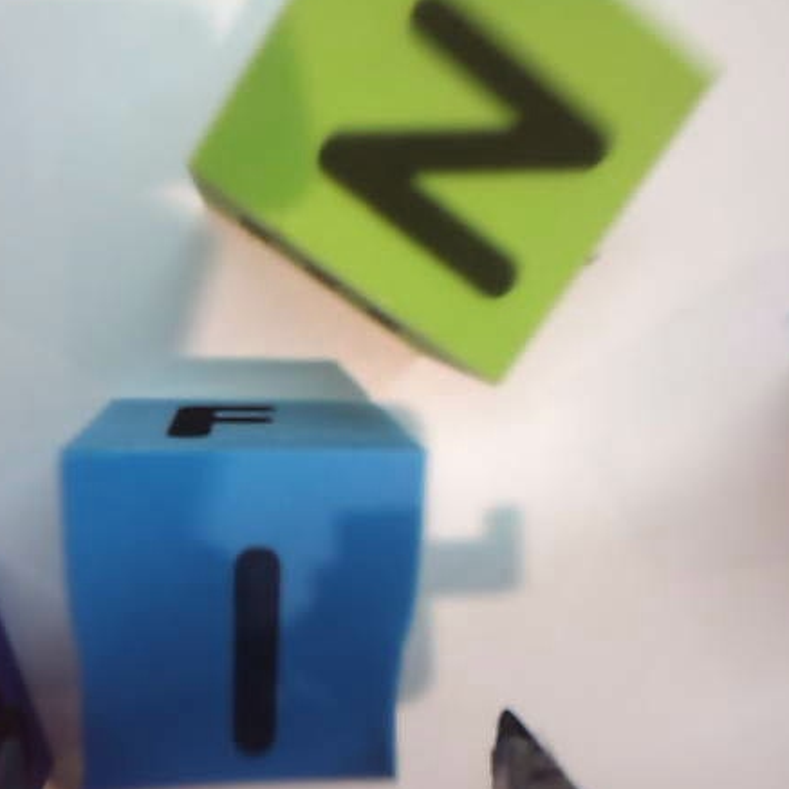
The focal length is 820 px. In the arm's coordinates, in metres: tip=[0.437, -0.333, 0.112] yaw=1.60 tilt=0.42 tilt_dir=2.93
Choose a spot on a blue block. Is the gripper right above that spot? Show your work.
Blue block: pixel (244, 535)
Going straight down, the gripper lands at: (257, 661)
Gap right in the picture ≈ -0.002 m
Gap up in the picture ≈ 0.019 m
Picture right, in the arm's axes = (cos(yaw), sin(yaw)) = (cos(1.60), sin(1.60)) = (-0.029, 1.000)
Picture up, in the arm's axes = (-sin(yaw), cos(yaw)) = (-1.000, -0.029)
Move = gap right × picture right + gap up × picture up = -0.002 × (-0.029, 1.000) + 0.019 × (-1.000, -0.029) = (-0.019, -0.003) m
New position = tip + move = (0.437, -0.333) + (-0.019, -0.003) = (0.418, -0.336) m
Distance to move = √((-0.019)² + (-0.003)²) = 0.019 m
Lined up (within 0.02 m)? 0.019 < 0.02, so yes
